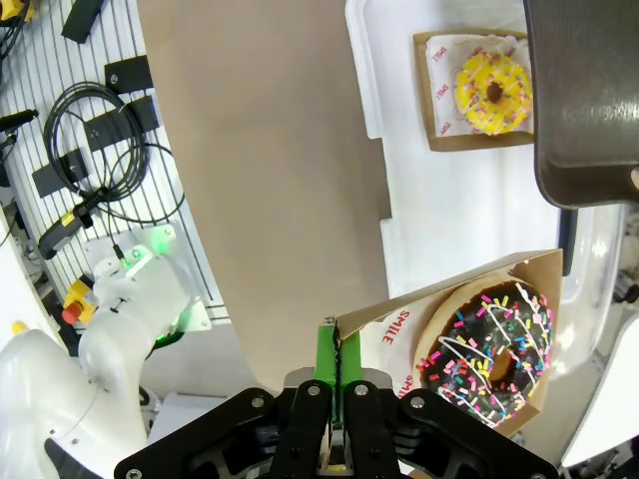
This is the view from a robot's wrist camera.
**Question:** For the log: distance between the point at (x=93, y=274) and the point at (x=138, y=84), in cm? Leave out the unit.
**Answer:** 43.2

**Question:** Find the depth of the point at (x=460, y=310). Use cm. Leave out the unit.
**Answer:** 16.0

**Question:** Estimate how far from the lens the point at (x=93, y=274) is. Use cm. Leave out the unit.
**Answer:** 69.4

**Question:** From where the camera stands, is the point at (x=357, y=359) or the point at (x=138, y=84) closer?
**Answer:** point at (x=357, y=359)

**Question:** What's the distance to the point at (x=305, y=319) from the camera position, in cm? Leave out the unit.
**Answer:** 52.8

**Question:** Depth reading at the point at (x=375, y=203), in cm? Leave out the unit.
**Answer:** 44.3

